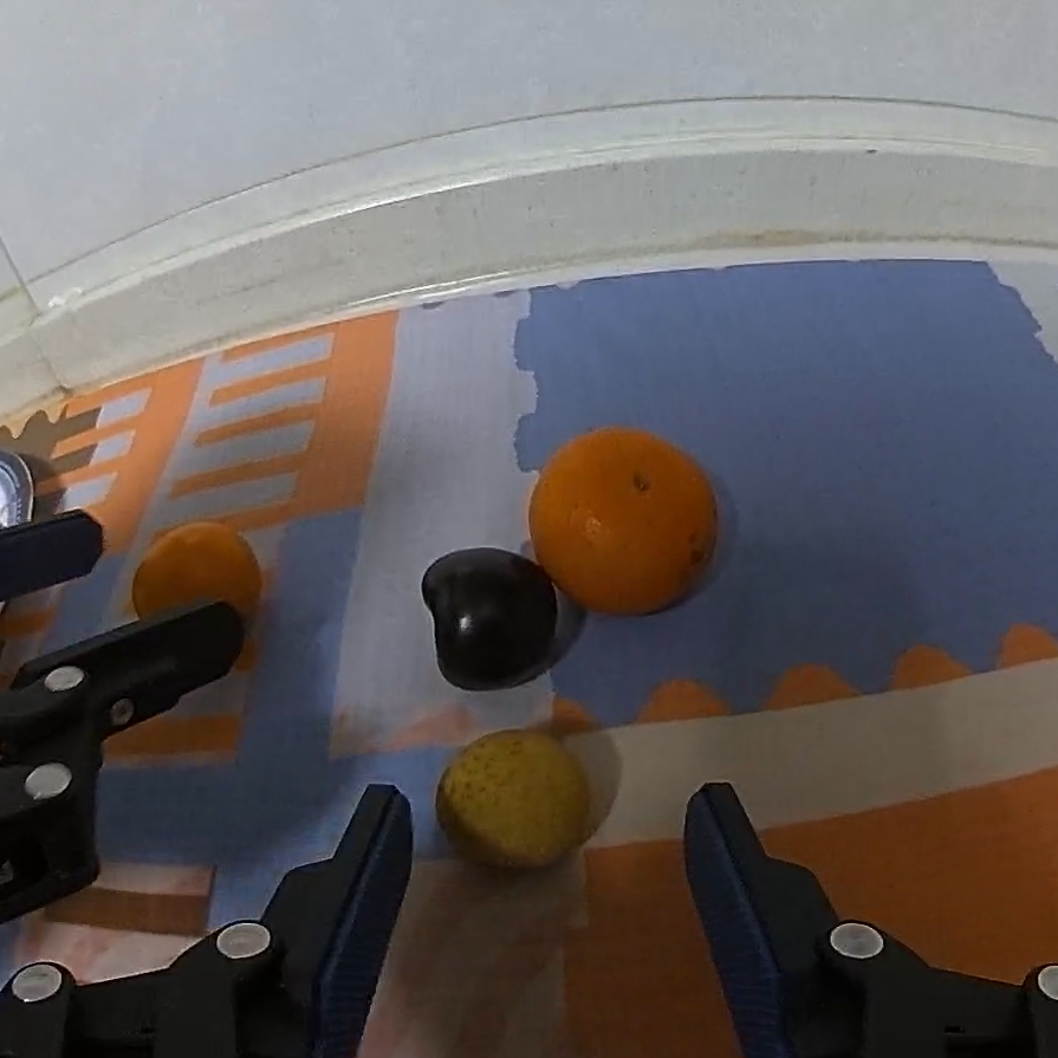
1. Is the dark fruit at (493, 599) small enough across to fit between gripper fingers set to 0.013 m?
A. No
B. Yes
A
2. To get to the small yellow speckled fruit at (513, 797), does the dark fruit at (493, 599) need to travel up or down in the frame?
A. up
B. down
B
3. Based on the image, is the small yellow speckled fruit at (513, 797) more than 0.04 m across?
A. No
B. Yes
A
